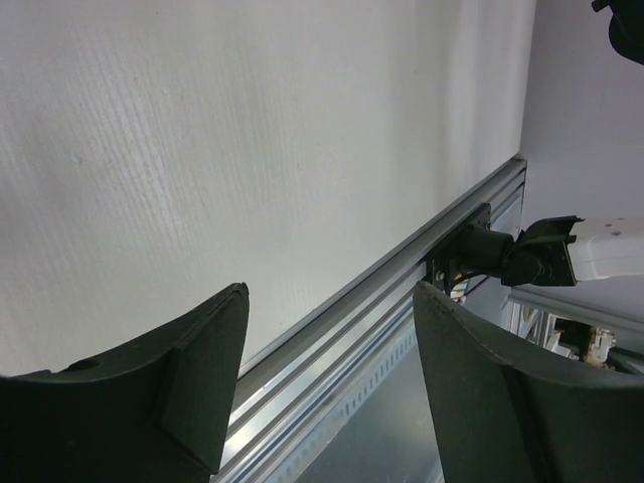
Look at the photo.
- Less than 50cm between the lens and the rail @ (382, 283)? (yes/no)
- Yes
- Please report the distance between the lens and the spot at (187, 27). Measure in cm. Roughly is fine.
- 20cm
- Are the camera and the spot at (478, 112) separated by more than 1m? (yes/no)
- No
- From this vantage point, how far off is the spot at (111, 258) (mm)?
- 196mm
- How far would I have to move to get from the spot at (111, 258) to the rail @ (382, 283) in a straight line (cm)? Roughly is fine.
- 28cm
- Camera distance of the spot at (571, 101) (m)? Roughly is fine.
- 0.67m
